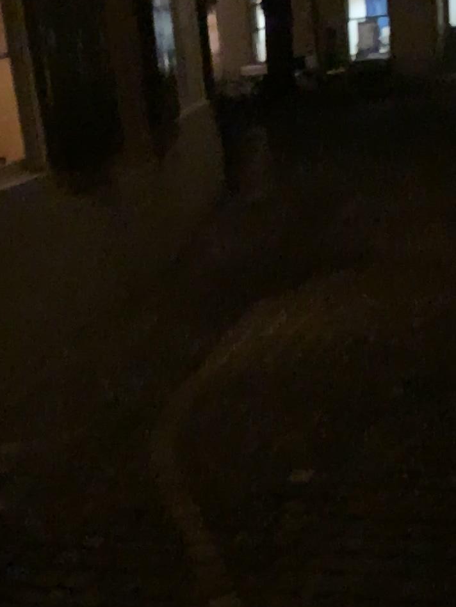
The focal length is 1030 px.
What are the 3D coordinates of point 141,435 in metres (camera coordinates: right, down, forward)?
(-0.33, 0.50, 3.87)

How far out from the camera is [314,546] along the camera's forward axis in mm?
2928

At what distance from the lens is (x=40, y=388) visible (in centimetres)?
427

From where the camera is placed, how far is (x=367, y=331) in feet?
15.8

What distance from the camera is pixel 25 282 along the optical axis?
4.63m

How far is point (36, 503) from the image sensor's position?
11.2 ft

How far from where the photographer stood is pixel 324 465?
3.46 m

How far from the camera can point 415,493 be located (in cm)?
317

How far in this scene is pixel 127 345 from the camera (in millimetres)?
4819

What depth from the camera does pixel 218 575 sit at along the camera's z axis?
2837mm
